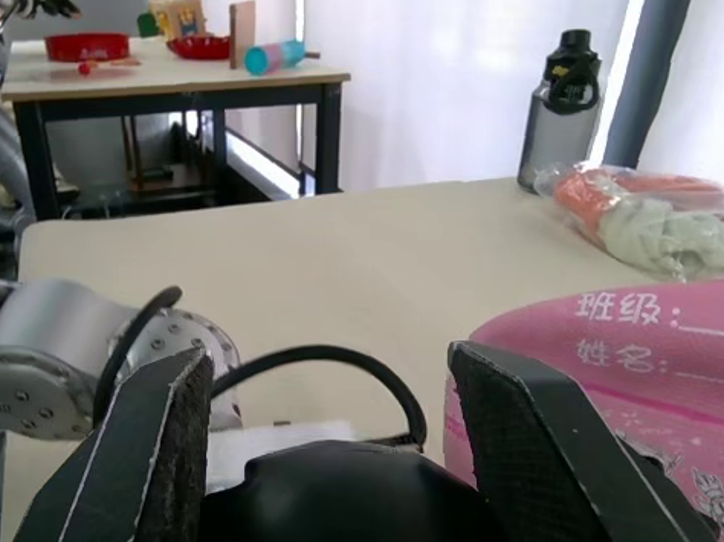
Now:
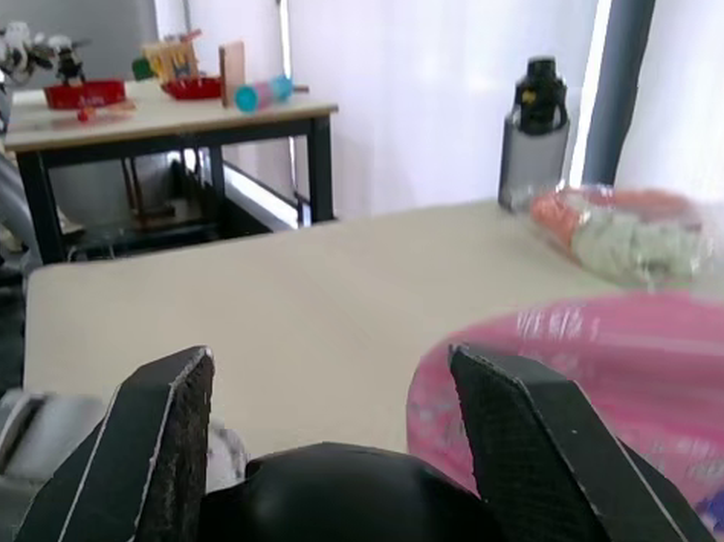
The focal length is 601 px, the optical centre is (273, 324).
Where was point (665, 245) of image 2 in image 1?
[700, 234]
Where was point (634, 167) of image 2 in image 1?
[660, 152]
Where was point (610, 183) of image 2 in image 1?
[634, 168]
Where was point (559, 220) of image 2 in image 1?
[587, 203]
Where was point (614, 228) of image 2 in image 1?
[645, 214]
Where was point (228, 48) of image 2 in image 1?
[239, 6]
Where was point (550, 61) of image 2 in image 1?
[586, 35]
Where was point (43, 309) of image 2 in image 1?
[36, 266]
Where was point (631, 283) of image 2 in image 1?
[659, 271]
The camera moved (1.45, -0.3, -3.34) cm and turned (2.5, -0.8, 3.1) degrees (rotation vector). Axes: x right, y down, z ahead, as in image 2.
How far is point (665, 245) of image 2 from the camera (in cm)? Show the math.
In image 1: (700, 234)
Lens distortion: too large to triangulate
Estimated depth ~ 56.1 cm
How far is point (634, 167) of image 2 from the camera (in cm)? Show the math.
In image 1: (660, 152)
Lens distortion: too large to triangulate
Estimated depth ~ 87.7 cm
